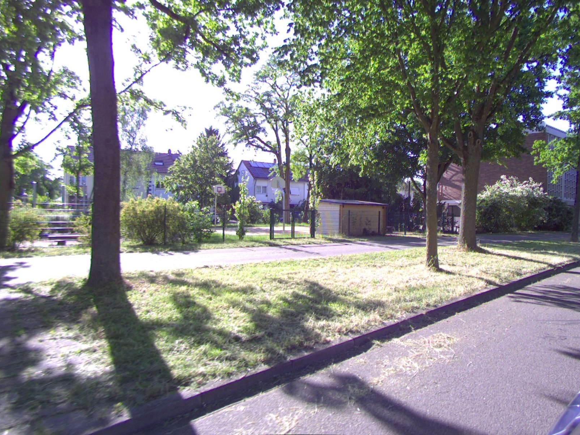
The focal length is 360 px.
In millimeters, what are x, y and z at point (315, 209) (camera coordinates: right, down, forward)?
(1447, -436, 19845)

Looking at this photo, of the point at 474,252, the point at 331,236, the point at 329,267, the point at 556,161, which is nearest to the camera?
the point at 329,267

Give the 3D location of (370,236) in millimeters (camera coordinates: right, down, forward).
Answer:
(4285, 996, 19053)

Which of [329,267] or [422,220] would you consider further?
[422,220]

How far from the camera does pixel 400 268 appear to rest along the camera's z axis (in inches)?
363

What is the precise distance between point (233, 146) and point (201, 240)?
85.3 feet

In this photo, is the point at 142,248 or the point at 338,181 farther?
the point at 338,181

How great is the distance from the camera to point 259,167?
197 feet

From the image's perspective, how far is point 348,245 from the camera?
15070 mm

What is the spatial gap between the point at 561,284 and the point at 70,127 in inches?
1493

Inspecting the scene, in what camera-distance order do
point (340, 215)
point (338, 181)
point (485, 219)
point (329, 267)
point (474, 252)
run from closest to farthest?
1. point (329, 267)
2. point (474, 252)
3. point (340, 215)
4. point (485, 219)
5. point (338, 181)

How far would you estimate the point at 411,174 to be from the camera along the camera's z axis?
2357 centimetres

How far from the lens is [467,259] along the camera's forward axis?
33.9 feet

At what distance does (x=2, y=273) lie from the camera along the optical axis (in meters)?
8.00

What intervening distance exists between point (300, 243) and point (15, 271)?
9.96m

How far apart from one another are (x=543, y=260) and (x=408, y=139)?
48.1 feet

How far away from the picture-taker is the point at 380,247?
1459 centimetres

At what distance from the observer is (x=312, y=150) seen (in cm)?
4443

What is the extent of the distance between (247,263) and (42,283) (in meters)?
4.41

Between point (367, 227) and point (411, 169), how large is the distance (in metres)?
5.69

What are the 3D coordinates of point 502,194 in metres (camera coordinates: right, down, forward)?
(17.18, -1.79, 28.54)

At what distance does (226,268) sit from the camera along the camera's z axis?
345 inches

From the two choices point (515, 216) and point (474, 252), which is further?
point (515, 216)
